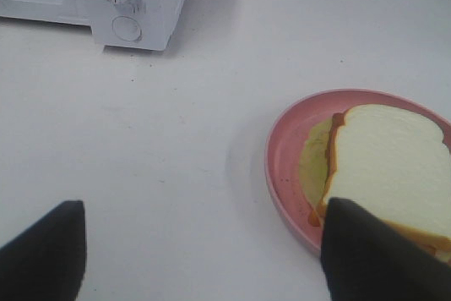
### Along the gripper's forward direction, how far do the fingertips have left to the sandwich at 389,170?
0.220 m

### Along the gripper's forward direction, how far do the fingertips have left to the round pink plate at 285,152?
0.284 m

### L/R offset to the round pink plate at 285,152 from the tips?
0.088 m to the right

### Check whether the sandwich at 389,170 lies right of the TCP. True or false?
true

